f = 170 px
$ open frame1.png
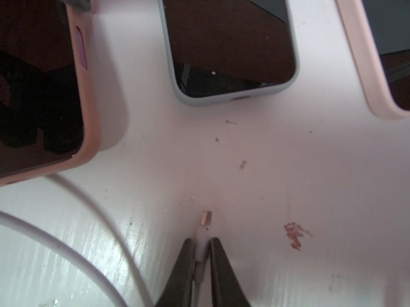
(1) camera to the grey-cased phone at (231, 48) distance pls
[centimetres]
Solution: 9
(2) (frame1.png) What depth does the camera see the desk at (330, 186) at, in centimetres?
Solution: 10
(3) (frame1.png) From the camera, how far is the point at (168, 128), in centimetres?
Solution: 10
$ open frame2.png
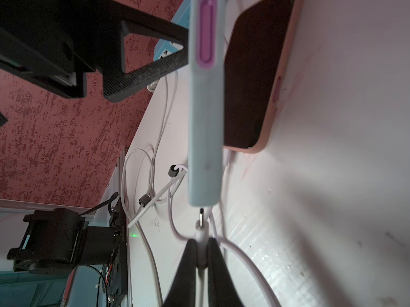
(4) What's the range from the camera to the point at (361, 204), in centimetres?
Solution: 9
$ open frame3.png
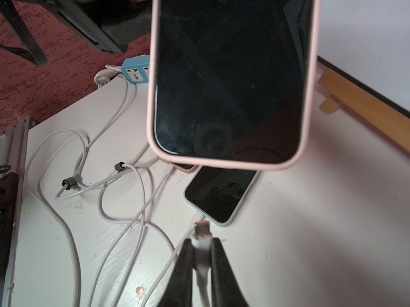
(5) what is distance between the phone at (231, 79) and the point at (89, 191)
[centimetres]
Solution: 31
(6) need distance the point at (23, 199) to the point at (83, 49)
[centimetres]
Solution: 38
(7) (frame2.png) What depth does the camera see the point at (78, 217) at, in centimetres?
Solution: 32
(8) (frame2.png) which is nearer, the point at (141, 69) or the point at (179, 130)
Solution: point at (141, 69)
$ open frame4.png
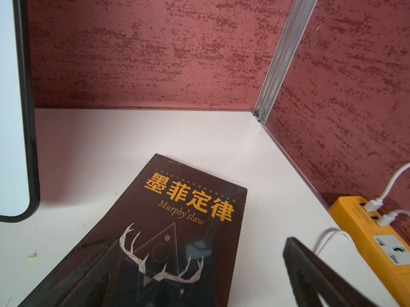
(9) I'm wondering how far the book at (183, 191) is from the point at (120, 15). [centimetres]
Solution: 33
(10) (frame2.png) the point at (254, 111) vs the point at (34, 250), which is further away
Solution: point at (34, 250)
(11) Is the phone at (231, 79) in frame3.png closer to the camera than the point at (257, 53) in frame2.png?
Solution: yes
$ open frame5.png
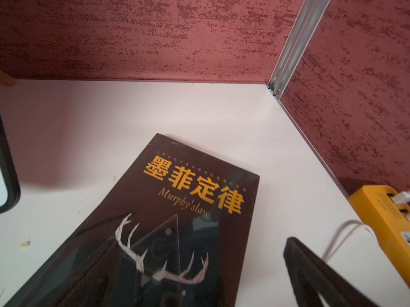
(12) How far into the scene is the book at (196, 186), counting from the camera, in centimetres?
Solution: 20
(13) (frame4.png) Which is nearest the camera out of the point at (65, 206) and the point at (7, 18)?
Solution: point at (7, 18)
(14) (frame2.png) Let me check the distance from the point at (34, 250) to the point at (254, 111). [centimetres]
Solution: 35
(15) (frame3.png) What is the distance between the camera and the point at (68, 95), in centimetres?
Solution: 51
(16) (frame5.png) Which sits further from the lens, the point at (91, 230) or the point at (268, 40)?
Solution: point at (268, 40)
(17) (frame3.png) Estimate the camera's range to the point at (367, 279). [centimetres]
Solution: 16
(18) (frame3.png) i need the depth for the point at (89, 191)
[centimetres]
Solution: 29
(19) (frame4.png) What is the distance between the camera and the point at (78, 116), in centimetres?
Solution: 36
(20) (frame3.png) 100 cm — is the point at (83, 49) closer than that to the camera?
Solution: yes
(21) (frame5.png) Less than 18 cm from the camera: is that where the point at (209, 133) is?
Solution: no
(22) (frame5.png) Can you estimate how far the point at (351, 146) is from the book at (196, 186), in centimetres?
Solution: 30
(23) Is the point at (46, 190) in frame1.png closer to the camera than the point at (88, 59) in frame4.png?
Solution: yes
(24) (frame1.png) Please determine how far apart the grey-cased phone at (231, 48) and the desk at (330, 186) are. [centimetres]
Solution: 9
